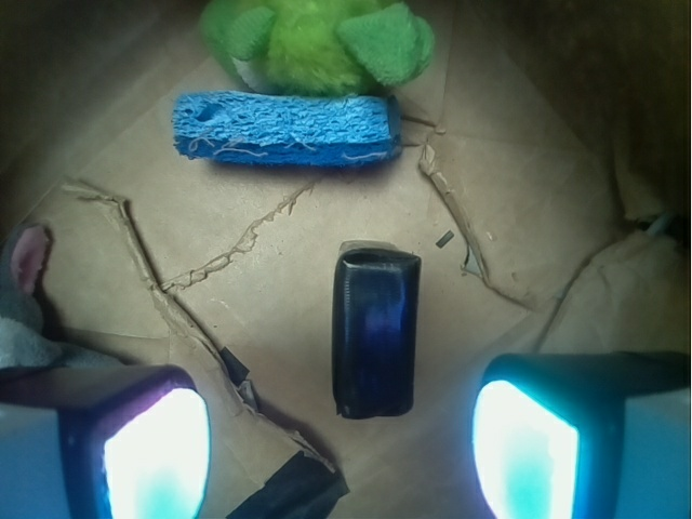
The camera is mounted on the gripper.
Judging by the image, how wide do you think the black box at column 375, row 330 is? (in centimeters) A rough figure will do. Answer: 2 centimeters.
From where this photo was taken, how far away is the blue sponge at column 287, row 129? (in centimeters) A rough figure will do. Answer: 11 centimeters.
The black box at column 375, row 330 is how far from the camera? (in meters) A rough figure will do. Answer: 0.10 meters.
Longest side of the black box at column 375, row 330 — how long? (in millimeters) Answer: 48 millimeters.
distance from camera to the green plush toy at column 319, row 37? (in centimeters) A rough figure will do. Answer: 9 centimeters.
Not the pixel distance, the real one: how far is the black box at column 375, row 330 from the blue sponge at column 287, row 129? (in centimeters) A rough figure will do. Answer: 6 centimeters.
